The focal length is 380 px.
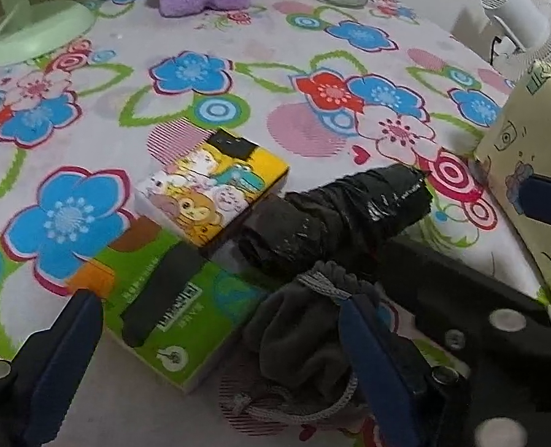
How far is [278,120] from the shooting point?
276 millimetres

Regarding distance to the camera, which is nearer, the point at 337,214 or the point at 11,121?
the point at 337,214

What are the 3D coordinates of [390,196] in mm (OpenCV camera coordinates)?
(61, -13, 193)

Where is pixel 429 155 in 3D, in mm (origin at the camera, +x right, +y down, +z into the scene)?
(119, -49, 270)

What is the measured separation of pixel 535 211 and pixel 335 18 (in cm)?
39.6

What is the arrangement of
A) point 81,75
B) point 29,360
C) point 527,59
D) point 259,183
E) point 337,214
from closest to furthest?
point 29,360 < point 337,214 < point 259,183 < point 81,75 < point 527,59

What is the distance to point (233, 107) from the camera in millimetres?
282

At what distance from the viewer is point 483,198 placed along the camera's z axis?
24.7cm

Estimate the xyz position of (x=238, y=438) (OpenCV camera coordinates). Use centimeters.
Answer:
(-1.2, 9.1, 14.1)

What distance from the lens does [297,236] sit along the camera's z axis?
16.5cm

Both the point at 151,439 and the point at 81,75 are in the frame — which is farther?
the point at 81,75

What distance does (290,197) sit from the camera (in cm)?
18.7

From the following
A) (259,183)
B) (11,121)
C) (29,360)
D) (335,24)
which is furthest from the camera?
(335,24)

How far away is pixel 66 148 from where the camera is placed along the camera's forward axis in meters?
0.237

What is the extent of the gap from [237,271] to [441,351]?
0.114 m

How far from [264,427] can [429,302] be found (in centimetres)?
10.1

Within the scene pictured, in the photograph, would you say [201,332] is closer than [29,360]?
No

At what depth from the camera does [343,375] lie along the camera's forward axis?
135 millimetres

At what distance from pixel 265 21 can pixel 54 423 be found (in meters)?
0.446

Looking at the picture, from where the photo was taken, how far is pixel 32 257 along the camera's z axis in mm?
179

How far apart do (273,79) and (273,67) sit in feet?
0.085

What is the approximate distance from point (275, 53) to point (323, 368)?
30.9 cm

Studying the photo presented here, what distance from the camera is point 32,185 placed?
8.33 inches
